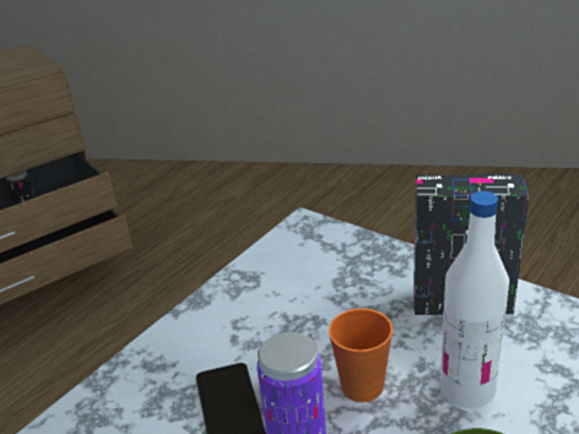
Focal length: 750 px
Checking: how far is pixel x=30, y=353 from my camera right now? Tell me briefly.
Relative to the camera, pixel x=30, y=353 sits at a depth of 97.3 inches.
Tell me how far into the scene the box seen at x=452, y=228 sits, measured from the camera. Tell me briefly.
Seen from the camera, the box seen at x=452, y=228 lies at a depth of 40.3 inches.
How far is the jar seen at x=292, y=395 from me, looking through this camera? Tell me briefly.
The jar seen at x=292, y=395 lies at roughly 33.1 inches from the camera.
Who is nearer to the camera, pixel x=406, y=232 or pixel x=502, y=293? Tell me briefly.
Between pixel x=406, y=232 and pixel x=502, y=293, the one closer to the camera is pixel x=502, y=293.
